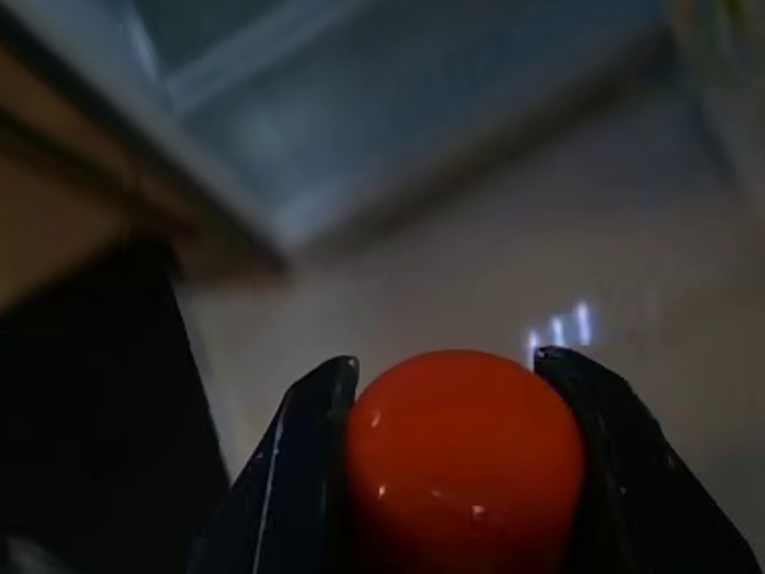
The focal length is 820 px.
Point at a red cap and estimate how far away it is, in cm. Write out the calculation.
Pixel: (466, 450)
Endpoints: (356, 535), (569, 535)
Size in the image = 569 - 356 = 213 px
Actual size ≈ 2.1 cm
Depth = focal length × actual size / size in the image = 820 × 2.1 / 213 = 8.1 cm
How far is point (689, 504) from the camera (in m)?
0.08
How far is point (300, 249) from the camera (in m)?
0.84
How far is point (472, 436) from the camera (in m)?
0.08
